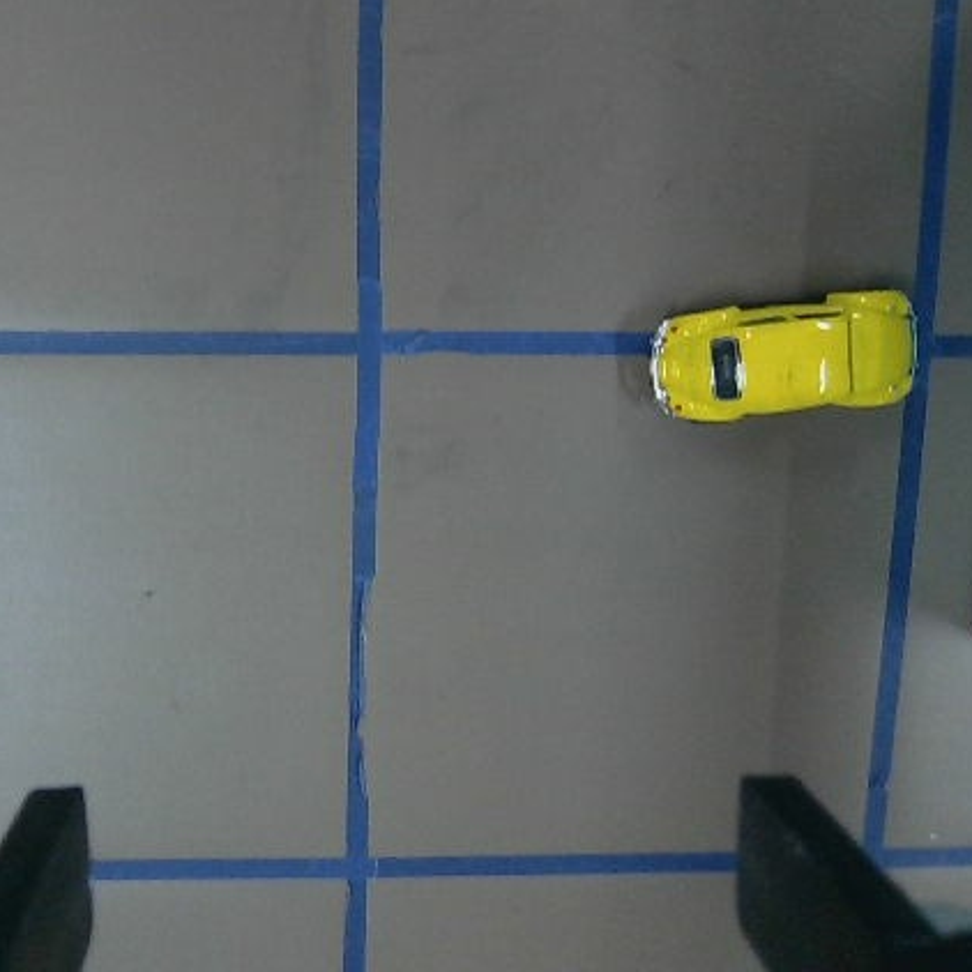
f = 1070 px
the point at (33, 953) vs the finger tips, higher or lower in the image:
Lower
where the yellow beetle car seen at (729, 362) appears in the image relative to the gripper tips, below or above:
Above
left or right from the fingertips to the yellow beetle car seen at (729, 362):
Right
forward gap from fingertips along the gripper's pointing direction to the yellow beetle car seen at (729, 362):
27.4 centimetres
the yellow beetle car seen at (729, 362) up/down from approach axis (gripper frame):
5.0 centimetres up
